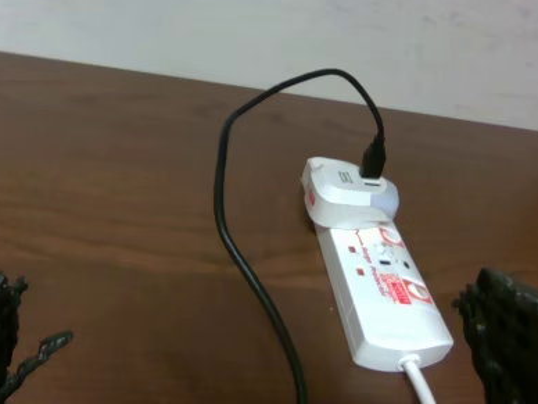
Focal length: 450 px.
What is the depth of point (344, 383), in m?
0.27
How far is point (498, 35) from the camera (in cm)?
59.5
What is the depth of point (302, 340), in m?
0.29
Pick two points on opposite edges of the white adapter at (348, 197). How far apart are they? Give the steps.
True size ≈ 5.2 cm
Edges: (343, 228), (354, 166)
Size in pixels = √((354 − 343)² + (228 − 166)²) = 63 px
